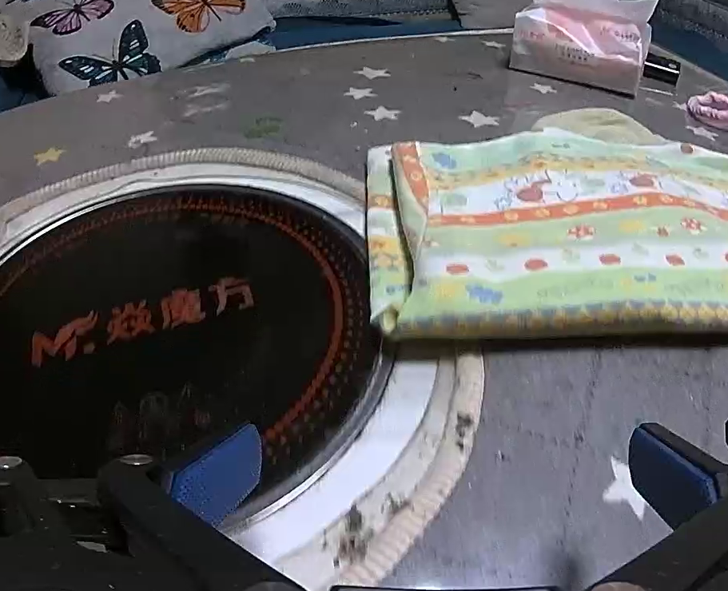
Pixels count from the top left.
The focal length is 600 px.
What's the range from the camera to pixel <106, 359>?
Around 24.8 cm.

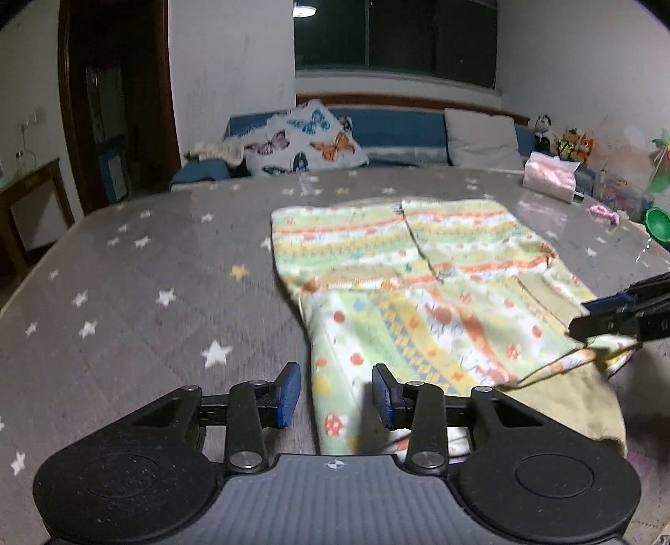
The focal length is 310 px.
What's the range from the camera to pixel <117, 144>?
Around 236.7 cm.

